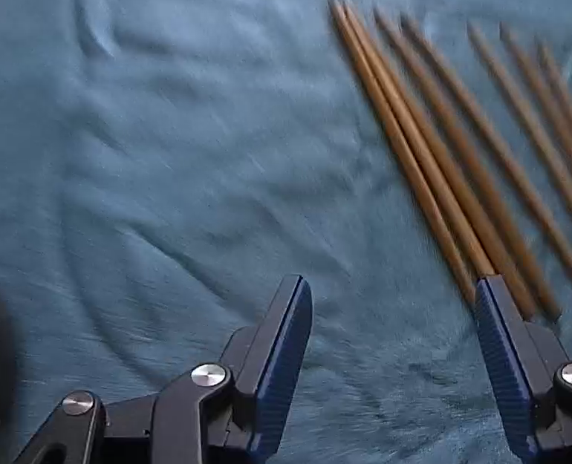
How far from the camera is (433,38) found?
11.53 inches

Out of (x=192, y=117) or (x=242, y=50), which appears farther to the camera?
(x=242, y=50)

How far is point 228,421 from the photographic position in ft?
0.26

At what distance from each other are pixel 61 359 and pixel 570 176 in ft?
0.99

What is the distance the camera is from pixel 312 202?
0.22 meters

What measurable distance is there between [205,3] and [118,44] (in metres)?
0.07

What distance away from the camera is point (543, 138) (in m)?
0.25

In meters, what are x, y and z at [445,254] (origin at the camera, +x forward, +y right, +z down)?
(0.215, 0.078, 0.012)

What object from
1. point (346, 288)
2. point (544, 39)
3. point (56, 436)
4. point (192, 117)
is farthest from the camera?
point (544, 39)

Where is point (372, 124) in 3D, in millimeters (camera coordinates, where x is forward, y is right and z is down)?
(250, 48, -61)

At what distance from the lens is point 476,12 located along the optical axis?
12.50 inches

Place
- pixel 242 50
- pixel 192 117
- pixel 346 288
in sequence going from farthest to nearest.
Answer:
pixel 242 50
pixel 192 117
pixel 346 288

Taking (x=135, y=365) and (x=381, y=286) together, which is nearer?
(x=135, y=365)

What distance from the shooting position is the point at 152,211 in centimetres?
21.2

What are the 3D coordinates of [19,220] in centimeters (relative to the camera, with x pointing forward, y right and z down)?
(20.1, -13.5, -0.1)

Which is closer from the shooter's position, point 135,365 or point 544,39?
point 135,365

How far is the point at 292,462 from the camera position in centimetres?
16.7

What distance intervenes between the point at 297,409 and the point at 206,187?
0.363ft

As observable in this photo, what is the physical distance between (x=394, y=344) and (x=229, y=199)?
101 mm

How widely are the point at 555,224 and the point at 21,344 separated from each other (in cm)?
28.0

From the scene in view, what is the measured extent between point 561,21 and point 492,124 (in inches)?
7.58

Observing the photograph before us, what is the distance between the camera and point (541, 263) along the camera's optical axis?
0.715 ft

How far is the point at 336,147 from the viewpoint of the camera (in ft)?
0.79
